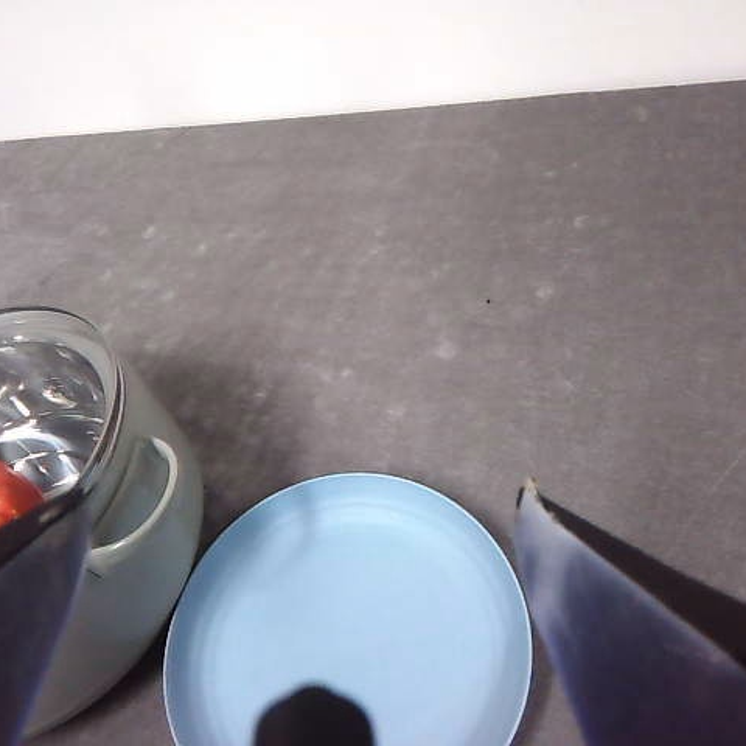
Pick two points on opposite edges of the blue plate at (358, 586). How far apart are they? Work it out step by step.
True size ~ 12.7 cm
Edges: (348, 474), (348, 698)
Size in the image = 698 - 474 = 224 px
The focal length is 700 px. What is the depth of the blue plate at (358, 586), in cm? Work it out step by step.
Distance from the camera = focal length * true size / size in the image = 700 * 12.7 / 224 = 39.7 cm
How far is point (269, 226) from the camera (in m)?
0.681
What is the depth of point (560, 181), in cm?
60.3
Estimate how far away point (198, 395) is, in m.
0.556
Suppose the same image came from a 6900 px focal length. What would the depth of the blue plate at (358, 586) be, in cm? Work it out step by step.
Distance from the camera = focal length * true size / size in the image = 6900 * 12.7 / 224 = 391.2 cm
